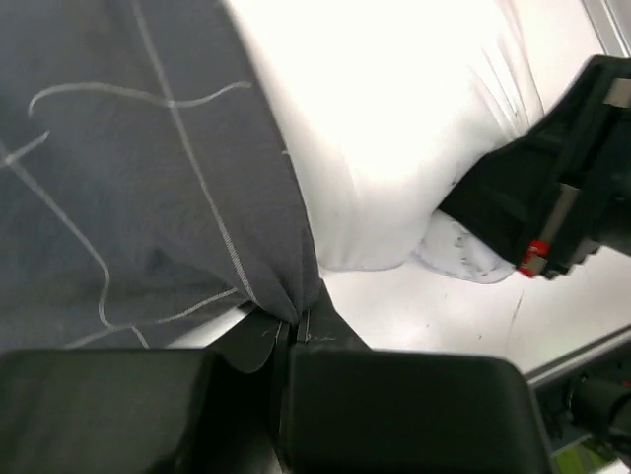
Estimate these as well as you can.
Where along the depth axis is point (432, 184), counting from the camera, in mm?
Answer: 220 mm.
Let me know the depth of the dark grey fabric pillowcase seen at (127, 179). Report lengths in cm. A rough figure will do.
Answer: 21 cm.
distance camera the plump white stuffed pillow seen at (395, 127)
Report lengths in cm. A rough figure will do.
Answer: 21 cm.
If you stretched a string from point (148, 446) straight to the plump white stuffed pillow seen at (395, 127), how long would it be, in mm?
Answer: 206 mm.
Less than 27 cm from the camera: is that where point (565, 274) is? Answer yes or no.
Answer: Yes.
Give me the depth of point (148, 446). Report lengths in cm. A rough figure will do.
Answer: 3 cm.
